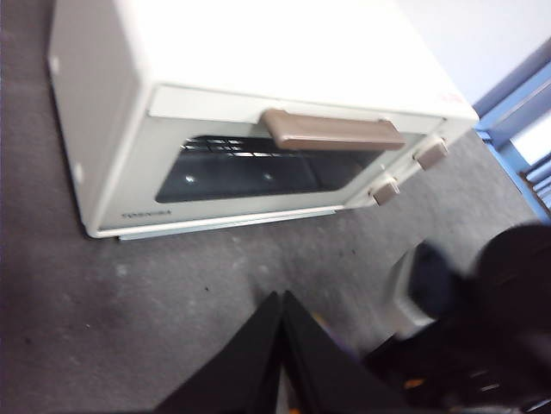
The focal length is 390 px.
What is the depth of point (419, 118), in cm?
35.7
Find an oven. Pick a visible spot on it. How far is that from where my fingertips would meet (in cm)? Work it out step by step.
Where the fingertips would meet: at (285, 301), depth ≈ 12.3 cm
Oven: at (257, 52), depth ≈ 26.2 cm
Ahead = object depth - fingertip depth = 26.2 - 12.3 = 13.9 cm
Right of the fingertips ≈ -1.7 cm
Down from the fingertips ≈ -13.3 cm
Straight-line distance = √(ahead² + right² + down²) = √(13.9² + (-1.7)² + (-13.3)²) = 19.3 cm
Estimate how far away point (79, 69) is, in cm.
29.9
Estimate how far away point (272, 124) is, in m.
0.26
